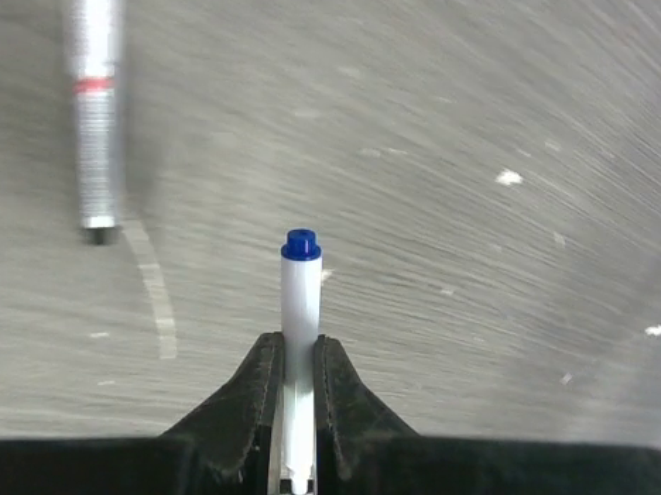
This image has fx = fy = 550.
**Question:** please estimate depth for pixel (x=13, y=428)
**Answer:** about 20.1 cm

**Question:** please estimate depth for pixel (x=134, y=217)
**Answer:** about 19.2 cm

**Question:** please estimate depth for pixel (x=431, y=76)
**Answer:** about 22.7 cm

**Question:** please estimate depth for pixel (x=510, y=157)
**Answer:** about 26.8 cm

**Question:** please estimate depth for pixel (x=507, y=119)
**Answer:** about 25.7 cm

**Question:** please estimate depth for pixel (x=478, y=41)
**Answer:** about 23.1 cm

